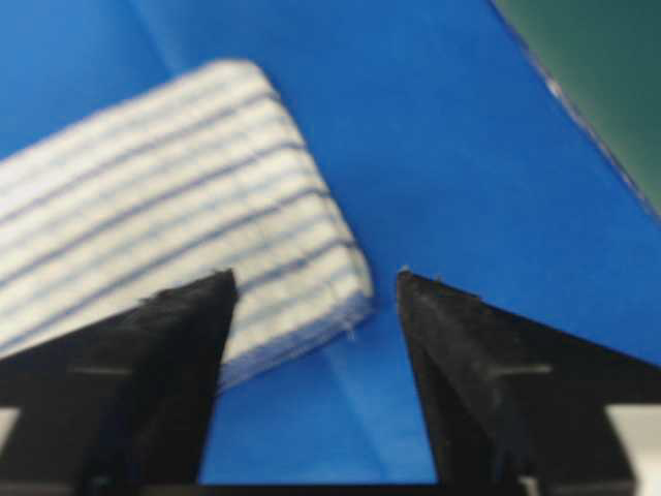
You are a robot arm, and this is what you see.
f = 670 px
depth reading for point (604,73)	33.5 centimetres
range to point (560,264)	30.6 centimetres
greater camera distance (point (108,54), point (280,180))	point (108,54)
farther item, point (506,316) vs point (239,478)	point (239,478)
